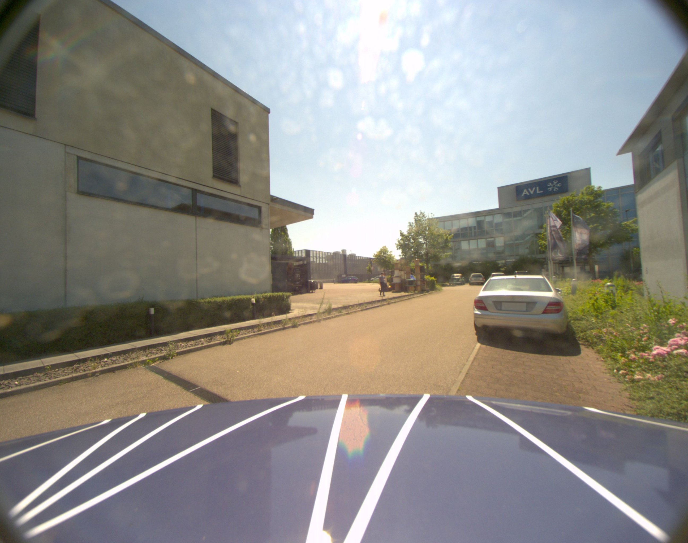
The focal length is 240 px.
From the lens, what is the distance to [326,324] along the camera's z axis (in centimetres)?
890

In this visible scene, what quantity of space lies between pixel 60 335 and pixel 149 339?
1490 millimetres

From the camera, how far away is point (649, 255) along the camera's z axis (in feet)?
44.9

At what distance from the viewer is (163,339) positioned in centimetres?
636

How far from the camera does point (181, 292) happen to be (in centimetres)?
779

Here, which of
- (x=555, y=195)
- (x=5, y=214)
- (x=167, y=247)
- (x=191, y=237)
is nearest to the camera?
(x=5, y=214)

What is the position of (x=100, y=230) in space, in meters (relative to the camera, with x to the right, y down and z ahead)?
(-6.40, -1.15, 6.31)

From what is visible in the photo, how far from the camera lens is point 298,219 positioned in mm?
12848

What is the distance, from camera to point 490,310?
205 inches

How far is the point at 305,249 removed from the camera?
208ft

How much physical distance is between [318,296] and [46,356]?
52.6 ft

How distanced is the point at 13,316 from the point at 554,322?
1114 cm

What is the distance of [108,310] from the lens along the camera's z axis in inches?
250

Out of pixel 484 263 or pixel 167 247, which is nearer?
pixel 167 247

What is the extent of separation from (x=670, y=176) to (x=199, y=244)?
2046 centimetres

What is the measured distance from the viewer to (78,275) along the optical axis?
19.6ft

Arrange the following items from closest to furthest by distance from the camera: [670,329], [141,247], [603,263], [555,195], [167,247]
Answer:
[670,329], [141,247], [167,247], [603,263], [555,195]

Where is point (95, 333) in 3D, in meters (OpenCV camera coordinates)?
(-5.49, 1.30, 5.30)

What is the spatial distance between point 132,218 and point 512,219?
44.2 meters

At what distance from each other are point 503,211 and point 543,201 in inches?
187

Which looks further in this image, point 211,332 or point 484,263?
point 484,263

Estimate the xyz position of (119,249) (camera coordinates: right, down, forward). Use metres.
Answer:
(-6.17, -0.66, 6.59)

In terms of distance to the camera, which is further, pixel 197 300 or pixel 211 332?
pixel 197 300
